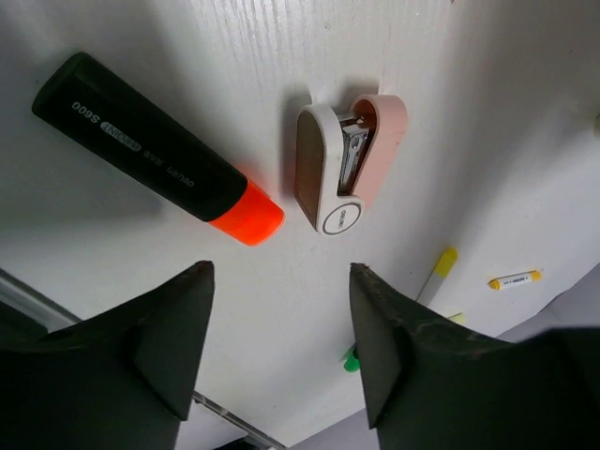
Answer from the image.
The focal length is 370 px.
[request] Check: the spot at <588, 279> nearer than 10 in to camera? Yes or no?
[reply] no
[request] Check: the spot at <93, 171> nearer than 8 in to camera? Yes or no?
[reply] yes
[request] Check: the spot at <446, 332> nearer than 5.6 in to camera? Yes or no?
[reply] yes
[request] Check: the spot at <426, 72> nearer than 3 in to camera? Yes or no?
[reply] no
